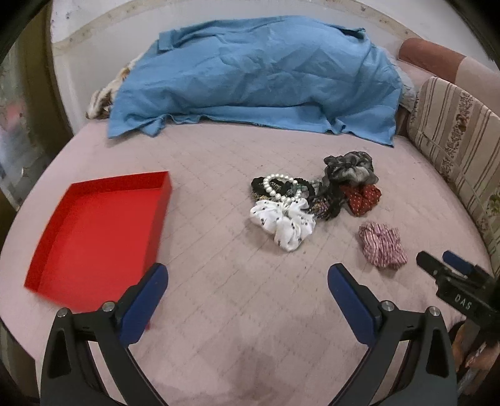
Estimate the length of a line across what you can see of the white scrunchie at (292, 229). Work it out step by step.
Actual size: about 7.7 cm
Edges: (266, 199), (307, 236)
Apparent size = sqrt((307 - 266)^2 + (236 - 199)^2) = 55 px
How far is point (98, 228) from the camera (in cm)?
24.0
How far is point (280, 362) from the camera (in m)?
0.148
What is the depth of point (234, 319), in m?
0.181
